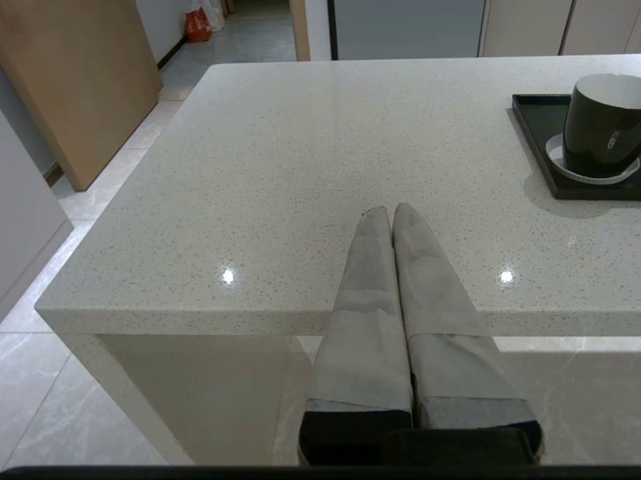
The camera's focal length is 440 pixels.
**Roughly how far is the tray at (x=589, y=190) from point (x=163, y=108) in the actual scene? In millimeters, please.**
2670 mm

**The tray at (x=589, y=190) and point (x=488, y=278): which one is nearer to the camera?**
point (x=488, y=278)

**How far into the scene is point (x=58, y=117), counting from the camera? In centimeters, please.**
178.5 cm

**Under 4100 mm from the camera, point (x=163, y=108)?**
yes

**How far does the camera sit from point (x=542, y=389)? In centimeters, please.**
109.8 cm

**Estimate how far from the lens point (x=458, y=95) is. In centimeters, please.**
67.5 cm

